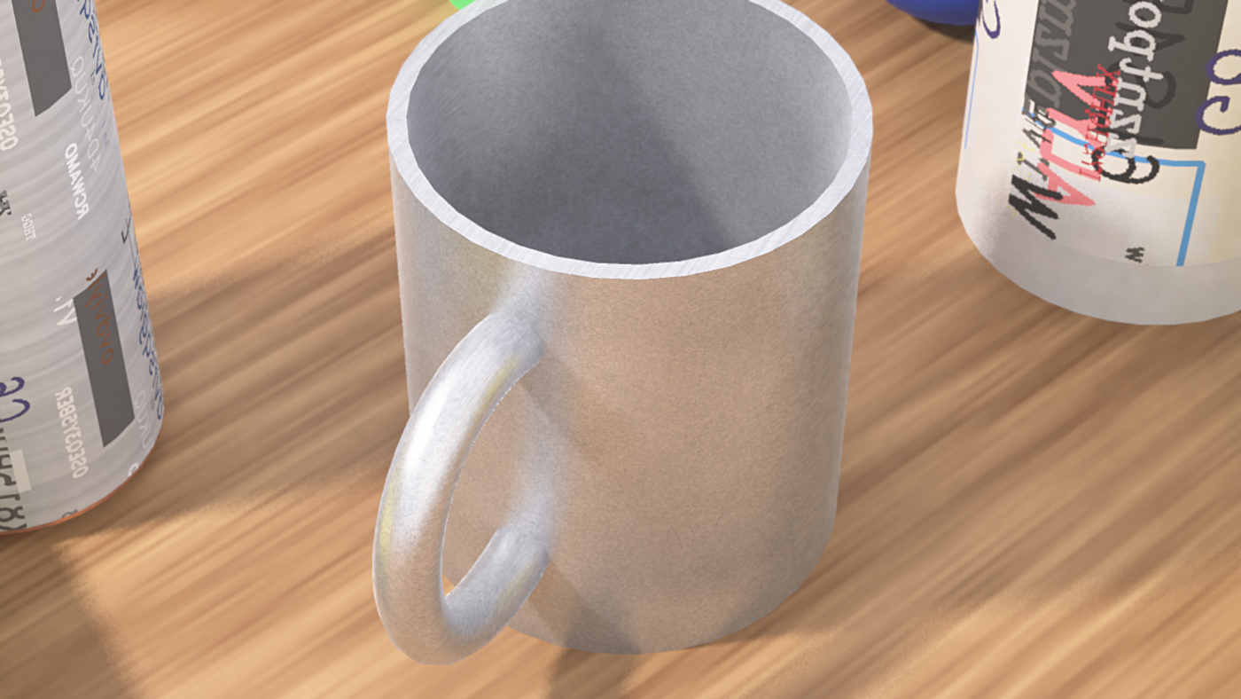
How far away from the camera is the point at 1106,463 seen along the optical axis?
44.7 cm

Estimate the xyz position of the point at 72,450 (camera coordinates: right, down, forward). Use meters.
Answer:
(-0.091, 0.017, 0.421)

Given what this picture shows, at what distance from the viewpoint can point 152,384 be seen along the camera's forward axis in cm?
43.7

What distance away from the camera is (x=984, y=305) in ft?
1.559

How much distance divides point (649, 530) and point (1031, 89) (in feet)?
0.376

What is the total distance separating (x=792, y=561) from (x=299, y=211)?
0.133m

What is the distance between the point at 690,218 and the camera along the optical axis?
1.444 ft

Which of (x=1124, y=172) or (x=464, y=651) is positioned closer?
(x=464, y=651)

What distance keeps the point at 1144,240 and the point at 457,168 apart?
12.9cm

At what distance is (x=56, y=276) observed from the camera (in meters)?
0.397

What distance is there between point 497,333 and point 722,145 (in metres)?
0.078

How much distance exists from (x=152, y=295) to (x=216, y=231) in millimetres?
20

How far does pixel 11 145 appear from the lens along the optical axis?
37.5cm

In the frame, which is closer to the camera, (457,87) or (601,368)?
(601,368)

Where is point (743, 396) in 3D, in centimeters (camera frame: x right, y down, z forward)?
(1.8, 0.7, 38.0)

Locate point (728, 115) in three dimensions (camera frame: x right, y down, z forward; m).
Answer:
(0.018, -0.039, 0.421)

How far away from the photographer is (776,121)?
0.414 metres

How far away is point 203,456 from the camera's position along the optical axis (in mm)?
447

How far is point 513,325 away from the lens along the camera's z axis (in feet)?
1.199

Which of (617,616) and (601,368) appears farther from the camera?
(617,616)

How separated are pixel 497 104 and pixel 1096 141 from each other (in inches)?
4.26

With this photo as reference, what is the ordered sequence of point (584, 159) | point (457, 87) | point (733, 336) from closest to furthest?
point (733, 336) → point (457, 87) → point (584, 159)

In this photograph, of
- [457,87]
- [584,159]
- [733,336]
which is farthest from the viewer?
[584,159]
